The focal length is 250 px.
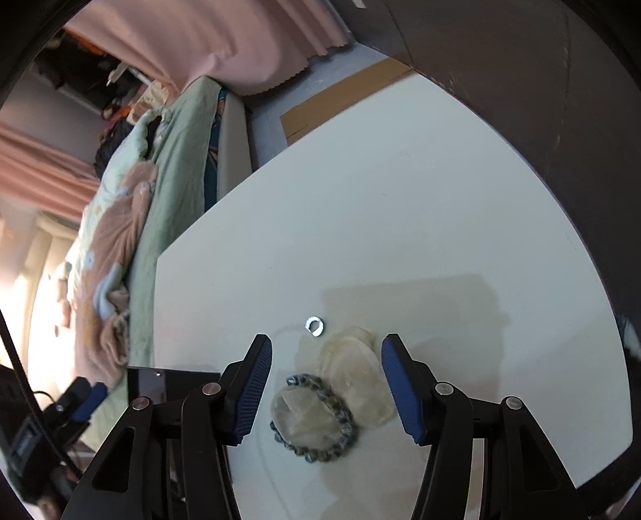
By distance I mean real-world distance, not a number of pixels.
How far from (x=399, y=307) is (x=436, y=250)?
4.1 centimetres

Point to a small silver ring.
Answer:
(315, 325)

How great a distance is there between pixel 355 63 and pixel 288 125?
0.536 meters

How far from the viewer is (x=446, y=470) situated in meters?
0.038

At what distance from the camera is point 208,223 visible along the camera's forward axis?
11.14 inches

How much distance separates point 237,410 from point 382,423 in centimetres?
9.3

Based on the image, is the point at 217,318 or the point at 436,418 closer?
the point at 436,418

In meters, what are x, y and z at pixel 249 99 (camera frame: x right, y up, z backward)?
(-0.442, 1.016, -1.306)

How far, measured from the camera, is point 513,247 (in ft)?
0.366

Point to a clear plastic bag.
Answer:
(356, 379)

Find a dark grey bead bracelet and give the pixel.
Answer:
(315,416)

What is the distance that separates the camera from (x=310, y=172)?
21.7 centimetres

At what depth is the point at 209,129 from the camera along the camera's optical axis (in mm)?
732

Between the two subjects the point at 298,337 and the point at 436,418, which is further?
the point at 298,337

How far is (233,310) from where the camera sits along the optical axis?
0.692 ft

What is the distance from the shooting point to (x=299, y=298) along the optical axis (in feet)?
0.583

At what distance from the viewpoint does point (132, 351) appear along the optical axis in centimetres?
31.5

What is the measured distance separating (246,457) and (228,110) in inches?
49.41

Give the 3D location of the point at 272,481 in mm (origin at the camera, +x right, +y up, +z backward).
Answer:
(-38, -167, -133)

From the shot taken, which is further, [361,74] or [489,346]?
[361,74]
